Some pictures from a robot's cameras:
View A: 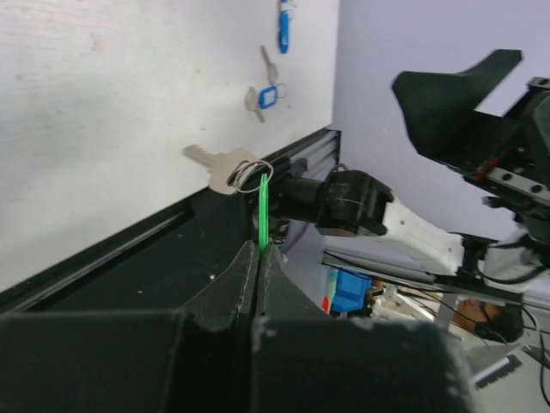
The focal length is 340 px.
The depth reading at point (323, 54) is 0.559 metres.
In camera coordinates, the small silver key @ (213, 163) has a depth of 0.339 metres.
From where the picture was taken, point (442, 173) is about 0.677 metres away.
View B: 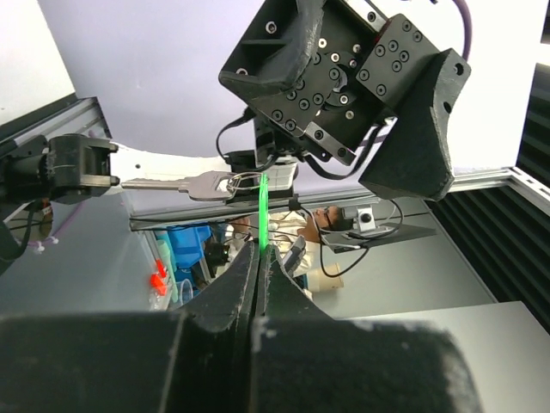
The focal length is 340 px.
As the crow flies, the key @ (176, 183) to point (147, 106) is 0.312 metres.
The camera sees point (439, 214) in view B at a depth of 3.723 metres.
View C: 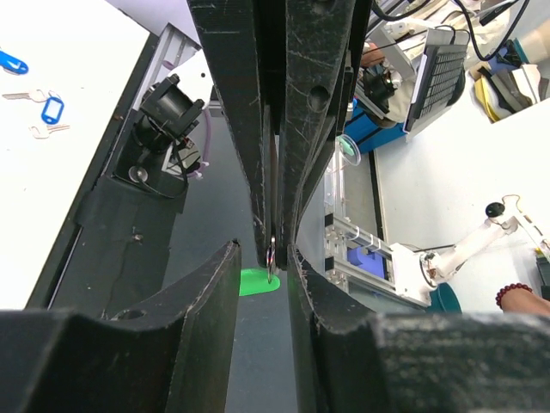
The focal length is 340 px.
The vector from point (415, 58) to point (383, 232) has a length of 1.938 metres.
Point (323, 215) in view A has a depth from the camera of 0.440 metres.
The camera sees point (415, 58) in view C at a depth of 0.758 metres.
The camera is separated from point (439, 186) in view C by 2.325 metres.
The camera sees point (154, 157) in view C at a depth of 0.572 metres.
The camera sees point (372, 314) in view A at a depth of 1.414 metres.
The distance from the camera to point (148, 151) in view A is 0.258 metres.
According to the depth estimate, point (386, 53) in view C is 0.738 metres from the camera.
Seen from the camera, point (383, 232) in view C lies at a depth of 2.556 metres.
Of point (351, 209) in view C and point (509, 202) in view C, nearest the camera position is point (509, 202) in view C.
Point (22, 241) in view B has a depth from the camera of 0.475 metres.
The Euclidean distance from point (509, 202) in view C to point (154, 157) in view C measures 0.834 metres.
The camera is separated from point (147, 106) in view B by 0.721 metres.
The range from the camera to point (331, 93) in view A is 0.640 metres.
